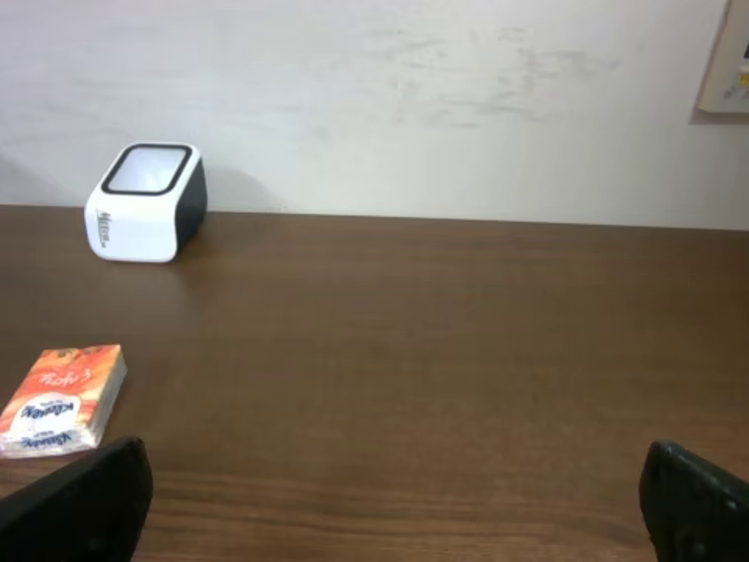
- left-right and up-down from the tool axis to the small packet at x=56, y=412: 0.195 m left / 0.119 m down
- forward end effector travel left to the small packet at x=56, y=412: 0.158 m
